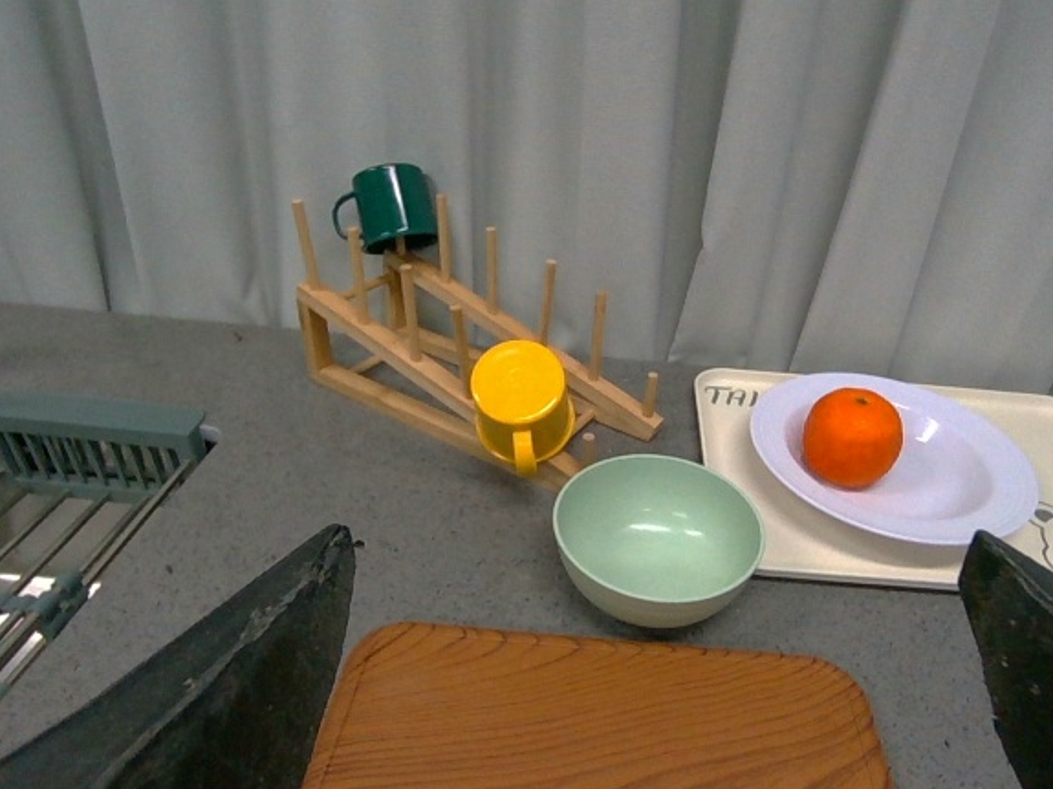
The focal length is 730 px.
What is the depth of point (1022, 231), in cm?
66.2
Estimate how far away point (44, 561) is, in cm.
53.9
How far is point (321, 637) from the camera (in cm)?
8.8
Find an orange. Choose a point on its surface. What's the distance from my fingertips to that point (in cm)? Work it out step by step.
Where the fingertips would meet: pixel (657, 551), depth: about 10.2 cm
Orange: pixel (850, 425), depth: about 55.9 cm
Ahead = object depth - fingertip depth = 55.9 - 10.2 = 45.7 cm
Right of the fingertips: about 19.4 cm
Down from the fingertips: about -1.3 cm
Straight-line distance = sqrt(ahead^2 + right^2 + down^2) = sqrt(45.7^2 + 19.4^2 + (-1.3)^2) = 49.7 cm
